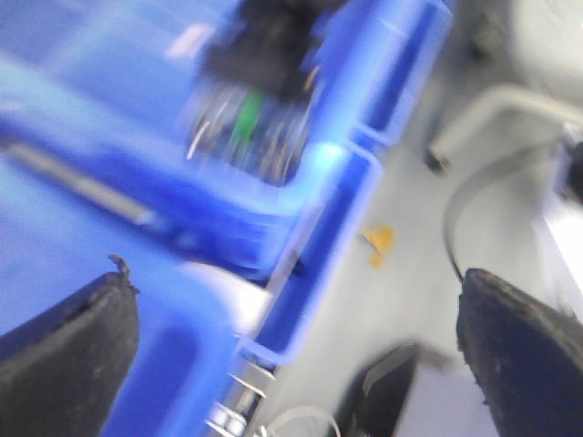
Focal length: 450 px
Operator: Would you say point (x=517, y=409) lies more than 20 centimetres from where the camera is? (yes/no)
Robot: no
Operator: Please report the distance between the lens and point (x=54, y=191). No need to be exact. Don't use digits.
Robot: twenty-one centimetres
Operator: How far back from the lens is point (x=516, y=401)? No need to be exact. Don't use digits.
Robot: eight centimetres
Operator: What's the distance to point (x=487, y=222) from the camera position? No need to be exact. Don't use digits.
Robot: one hundred thirty centimetres
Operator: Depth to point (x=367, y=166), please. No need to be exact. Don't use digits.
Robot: eighty-six centimetres
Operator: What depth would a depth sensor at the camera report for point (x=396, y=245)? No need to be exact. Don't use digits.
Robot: one hundred twenty-three centimetres
